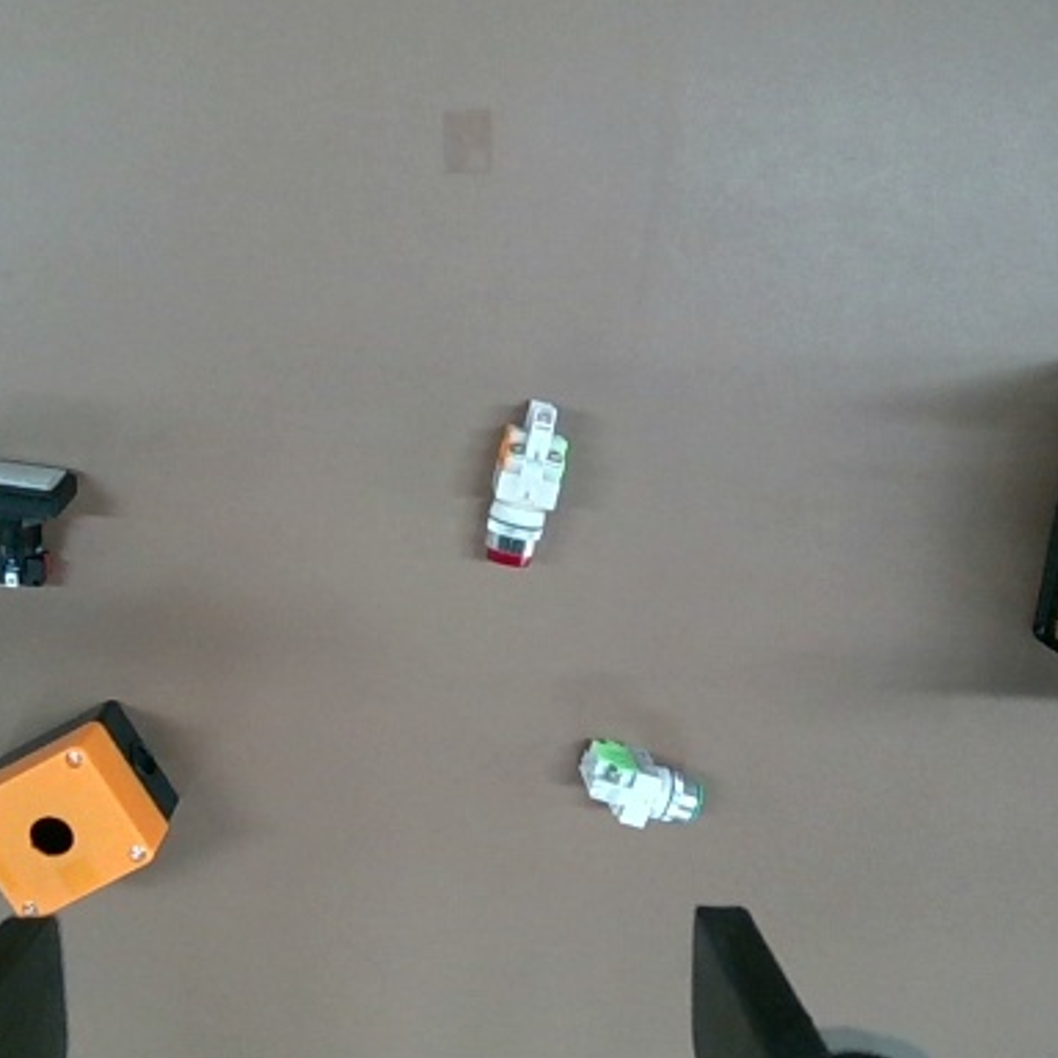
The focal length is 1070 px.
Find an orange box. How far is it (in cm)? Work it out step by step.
Pixel: (73, 811)
Endpoints: (26, 748), (111, 880)
Apparent size = √((111 - 26)² + (880 - 748)²) = 157 px
True size ≈ 7.8 cm
Depth = focal length × true size / apparent size = 1070 × 7.8 / 157 = 53.2 cm
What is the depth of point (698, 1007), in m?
0.148
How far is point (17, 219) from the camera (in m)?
0.520
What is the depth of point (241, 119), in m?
0.513
